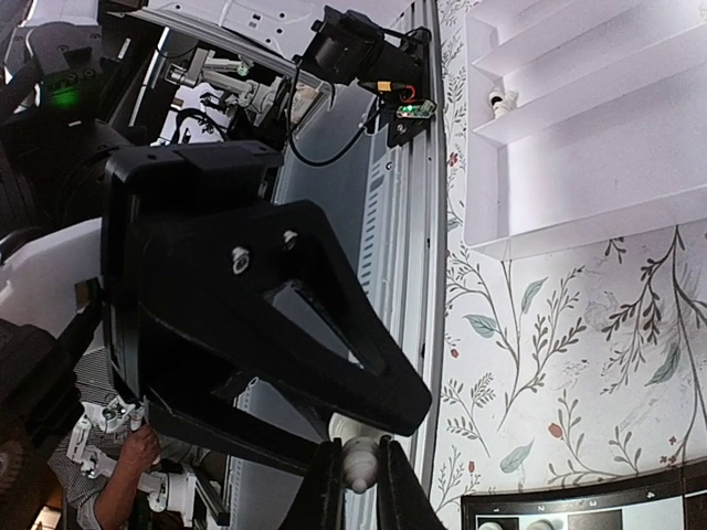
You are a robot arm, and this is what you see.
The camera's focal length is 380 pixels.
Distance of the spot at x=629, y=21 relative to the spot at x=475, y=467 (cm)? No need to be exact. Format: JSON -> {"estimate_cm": 34}
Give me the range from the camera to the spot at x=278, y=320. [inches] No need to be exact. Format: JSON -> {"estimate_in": 4}
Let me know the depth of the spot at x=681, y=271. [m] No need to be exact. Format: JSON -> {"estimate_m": 0.15}
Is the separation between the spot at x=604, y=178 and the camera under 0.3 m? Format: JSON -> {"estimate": true}
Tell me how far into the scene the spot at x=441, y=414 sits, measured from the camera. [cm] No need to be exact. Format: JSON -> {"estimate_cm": 27}
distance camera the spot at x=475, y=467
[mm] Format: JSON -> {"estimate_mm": 224}
